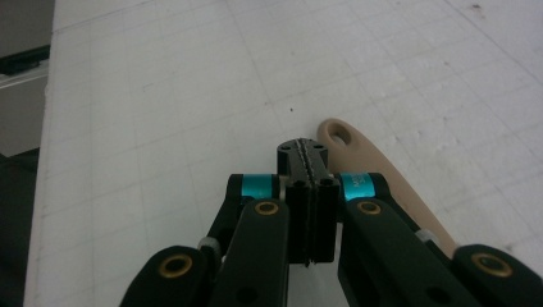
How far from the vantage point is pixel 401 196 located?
9.7 centimetres

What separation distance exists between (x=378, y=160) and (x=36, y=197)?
0.513ft

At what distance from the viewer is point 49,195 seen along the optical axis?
0.13 metres

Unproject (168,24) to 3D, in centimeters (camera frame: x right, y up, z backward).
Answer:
(-6.9, 8.7, -18.7)

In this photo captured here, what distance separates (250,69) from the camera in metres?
0.16

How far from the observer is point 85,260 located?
115 mm

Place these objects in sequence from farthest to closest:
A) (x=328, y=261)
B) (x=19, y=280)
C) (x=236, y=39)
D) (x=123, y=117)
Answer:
1. (x=236, y=39)
2. (x=123, y=117)
3. (x=19, y=280)
4. (x=328, y=261)

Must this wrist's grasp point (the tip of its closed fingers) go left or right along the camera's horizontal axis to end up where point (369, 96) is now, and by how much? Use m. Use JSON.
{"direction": "right", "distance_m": 0.041}

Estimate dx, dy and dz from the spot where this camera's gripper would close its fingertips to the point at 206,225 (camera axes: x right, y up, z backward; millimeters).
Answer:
(-36, -24, -5)

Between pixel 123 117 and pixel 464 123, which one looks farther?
pixel 123 117

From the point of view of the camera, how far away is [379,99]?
14.0 centimetres

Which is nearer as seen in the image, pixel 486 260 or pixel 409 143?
pixel 486 260

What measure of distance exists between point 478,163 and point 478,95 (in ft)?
0.13

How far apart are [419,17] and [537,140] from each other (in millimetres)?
92

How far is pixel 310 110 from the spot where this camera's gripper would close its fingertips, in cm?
4.1

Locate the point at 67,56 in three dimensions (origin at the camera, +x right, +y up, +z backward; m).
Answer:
(-0.134, 0.063, -0.182)

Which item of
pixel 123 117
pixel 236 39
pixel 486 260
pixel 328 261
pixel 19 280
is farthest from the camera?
pixel 236 39

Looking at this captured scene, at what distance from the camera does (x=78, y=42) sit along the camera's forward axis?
0.616 ft

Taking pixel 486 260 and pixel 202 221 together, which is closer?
pixel 486 260

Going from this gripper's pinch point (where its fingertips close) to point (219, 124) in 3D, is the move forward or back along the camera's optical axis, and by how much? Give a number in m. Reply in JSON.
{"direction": "forward", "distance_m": 0.030}

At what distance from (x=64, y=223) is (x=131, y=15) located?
14.8cm

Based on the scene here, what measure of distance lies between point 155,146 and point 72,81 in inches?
3.21

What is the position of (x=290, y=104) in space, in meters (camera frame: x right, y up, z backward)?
(0.010, 0.025, -0.144)

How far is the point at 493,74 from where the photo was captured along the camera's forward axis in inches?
5.52

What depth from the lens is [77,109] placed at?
6.21 inches

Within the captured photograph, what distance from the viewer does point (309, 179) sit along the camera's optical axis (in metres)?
0.07

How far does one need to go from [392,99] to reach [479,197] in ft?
0.19
